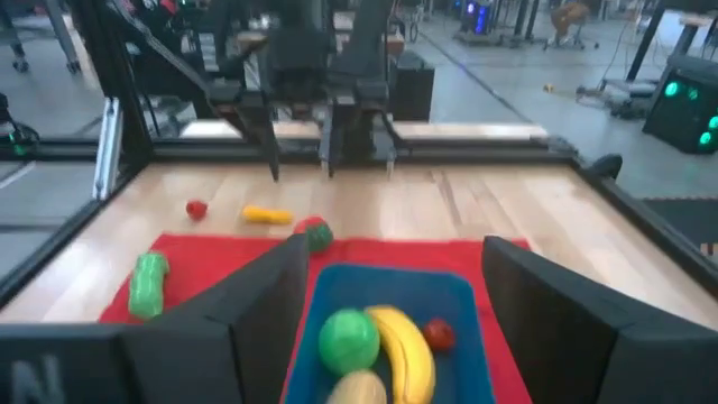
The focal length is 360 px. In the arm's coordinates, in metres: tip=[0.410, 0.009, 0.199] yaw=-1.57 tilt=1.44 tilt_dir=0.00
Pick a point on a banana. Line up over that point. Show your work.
Banana: at (405, 350)
Spot straight below the gripper: below the picture
Error right in the picture: about 0.028 m
Error up in the picture: about 0.105 m
Picture right, in the arm's axes = (cos(yaw), sin(yaw)) = (cos(-1.57), sin(-1.57)) = (0.001, -1.000)
Picture up, in the arm's axes = (-sin(yaw), cos(yaw)) = (1.000, 0.001)
Move = error right * picture right + error up * picture up = 0.028 * (0.001, -1.000) + 0.105 * (1.000, 0.001) = (0.105, -0.028) m
New position = tip + move = (0.410, 0.009) + (0.105, -0.028) = (0.515, -0.019) m
Distance to move = sqrt(0.105^2 + (-0.028)^2) = 0.109 m
Lined up to begin with (within 0.02 m)? 0.109 >= 0.02, so no
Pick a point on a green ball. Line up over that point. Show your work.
Green ball: at (349, 339)
Spot straight below the gripper: below the picture
Error right in the picture: about -0.015 m
Error up in the picture: about 0.103 m
Picture right, in the arm's axes = (cos(yaw), sin(yaw)) = (cos(-1.57), sin(-1.57)) = (0.001, -1.000)
Picture up, in the arm's axes = (-sin(yaw), cos(yaw)) = (1.000, 0.001)
Move = error right * picture right + error up * picture up = -0.015 * (0.001, -1.000) + 0.103 * (1.000, 0.001) = (0.103, 0.015) m
New position = tip + move = (0.410, 0.009) + (0.103, 0.015) = (0.513, 0.024) m
Distance to move = sqrt(0.103^2 + 0.015^2) = 0.104 m
Lined up to begin with (within 0.02 m)? 0.104 >= 0.02, so no
